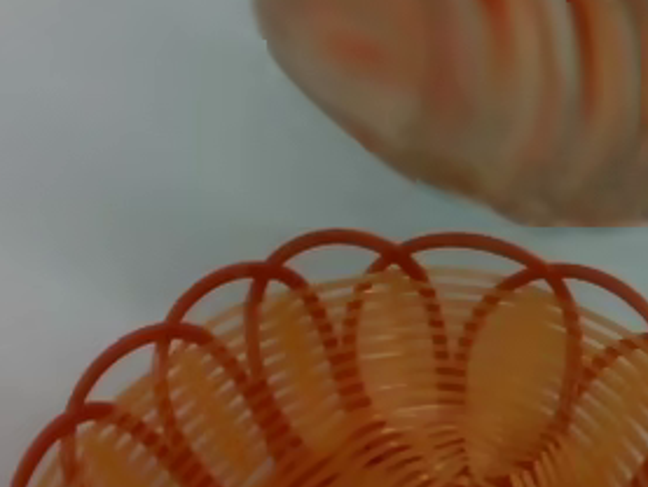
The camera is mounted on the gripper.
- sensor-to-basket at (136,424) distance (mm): 282
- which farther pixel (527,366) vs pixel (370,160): pixel (370,160)
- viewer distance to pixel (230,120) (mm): 453
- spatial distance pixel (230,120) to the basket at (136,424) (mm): 187
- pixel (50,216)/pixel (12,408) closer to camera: pixel (12,408)
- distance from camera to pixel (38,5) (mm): 492
